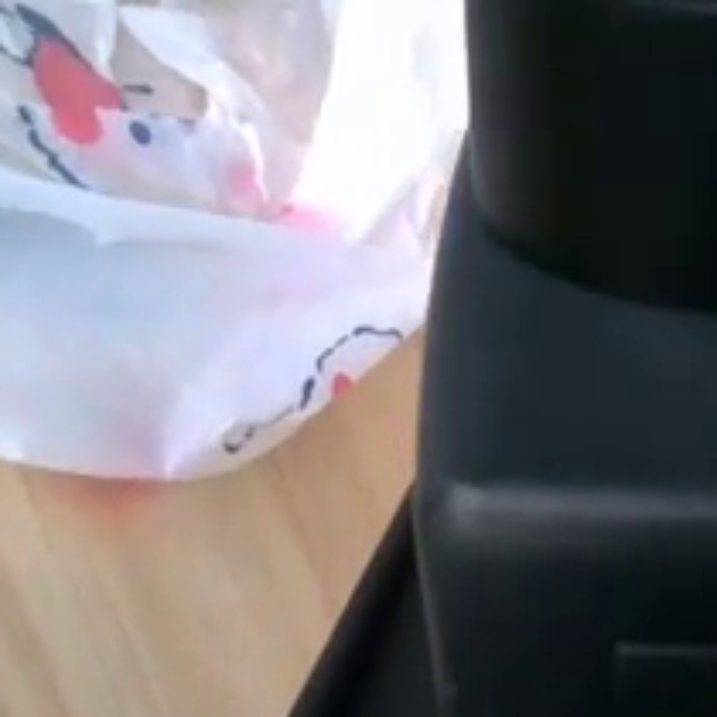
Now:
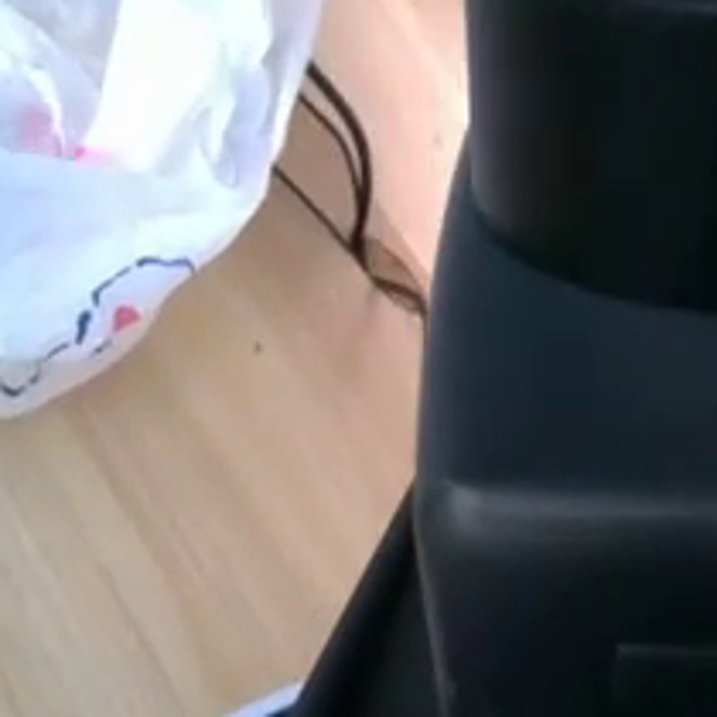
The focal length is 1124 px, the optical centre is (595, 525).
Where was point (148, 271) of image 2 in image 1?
[363, 340]
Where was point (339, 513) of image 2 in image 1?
hidden
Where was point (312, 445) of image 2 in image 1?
hidden
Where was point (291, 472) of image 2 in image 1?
hidden
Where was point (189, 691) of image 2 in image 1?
out of view
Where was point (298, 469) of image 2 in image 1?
hidden
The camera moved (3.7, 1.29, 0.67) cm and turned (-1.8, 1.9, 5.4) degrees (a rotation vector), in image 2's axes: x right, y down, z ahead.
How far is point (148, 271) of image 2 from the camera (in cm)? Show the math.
In image 1: (363, 340)
Lens distortion: small
Corrected for the turn = (363, 340) rotated by (1.8, -1.9, -5.4) degrees = (304, 327)
Shift in x = 304 - 148 = 156 px
Pixels from centre = 304 - 595 = -291 px
Depth = (focal length * move right - pixels from centre * move ahead) / shift = (1124 * 3.7 - (-291) * 0.67) / 156 = (4158.8 - (-194.97)) / 156 = 4353.77 / 156 = 27.9 cm
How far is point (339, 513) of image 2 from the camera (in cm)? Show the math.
In image 1: hidden, so can't triangulate
Depth by eye: about 35.9 cm
